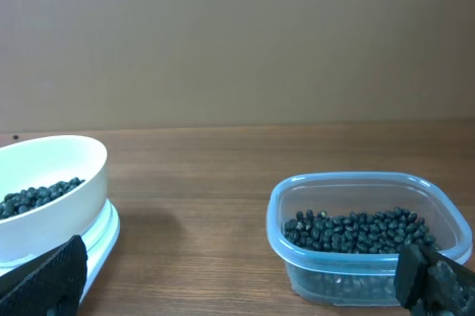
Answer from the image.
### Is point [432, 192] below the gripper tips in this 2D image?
No

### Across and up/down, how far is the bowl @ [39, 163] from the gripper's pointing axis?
Left 25.3 centimeters, down 12.0 centimeters

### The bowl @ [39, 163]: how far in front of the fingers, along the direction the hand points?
27.4 centimeters

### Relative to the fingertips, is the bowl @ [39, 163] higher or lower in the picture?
Higher

